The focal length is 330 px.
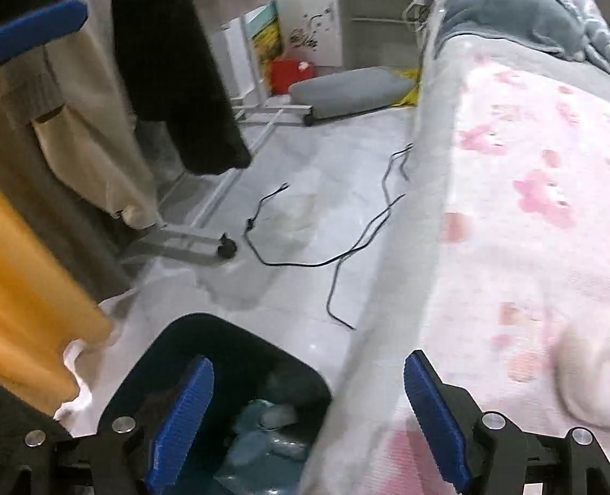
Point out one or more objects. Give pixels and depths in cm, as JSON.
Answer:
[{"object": "pink blanket", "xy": [579, 207], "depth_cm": 18.9}, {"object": "rack", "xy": [190, 239], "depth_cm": 85.3}, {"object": "grey cushion", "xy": [352, 86], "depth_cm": 117.6}]

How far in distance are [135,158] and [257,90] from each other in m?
0.845

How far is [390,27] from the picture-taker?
1339 mm

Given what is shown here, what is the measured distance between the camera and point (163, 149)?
721 mm

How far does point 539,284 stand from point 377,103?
1.196 m

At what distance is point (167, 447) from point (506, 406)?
0.449 ft

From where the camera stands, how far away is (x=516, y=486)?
1.77 inches

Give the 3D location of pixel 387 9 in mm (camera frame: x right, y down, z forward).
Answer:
(384, -1133, 1240)

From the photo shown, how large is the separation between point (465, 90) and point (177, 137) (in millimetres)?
452

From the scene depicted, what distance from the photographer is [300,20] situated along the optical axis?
126.0 centimetres

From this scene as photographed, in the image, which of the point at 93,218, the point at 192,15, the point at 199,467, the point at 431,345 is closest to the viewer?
the point at 431,345

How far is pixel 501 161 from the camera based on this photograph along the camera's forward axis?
0.793ft

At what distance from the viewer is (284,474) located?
445 millimetres

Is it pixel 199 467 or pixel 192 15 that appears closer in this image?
pixel 192 15

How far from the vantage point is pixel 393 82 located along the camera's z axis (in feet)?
3.913

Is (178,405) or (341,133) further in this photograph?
(341,133)

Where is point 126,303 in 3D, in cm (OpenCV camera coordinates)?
(-45.1, 13.6, 74.1)

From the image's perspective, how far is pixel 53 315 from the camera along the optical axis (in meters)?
0.542
